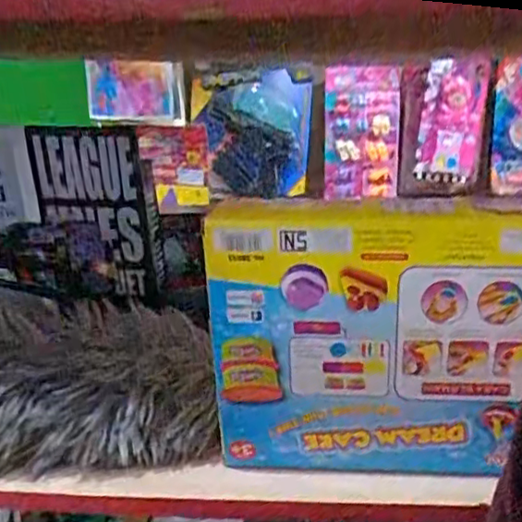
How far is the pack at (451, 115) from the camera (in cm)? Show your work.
Opposite edges: (465, 58), (447, 185)
Physical size ≈ 27.9 cm
Size in the image = √((465 − 447)² + (185 − 58)²) = 128 px
Focal length ≈ 630 px
Depth = focal length × physical size ÷ size in the image = 630 × 27.9 ÷ 128 = 137.3 cm
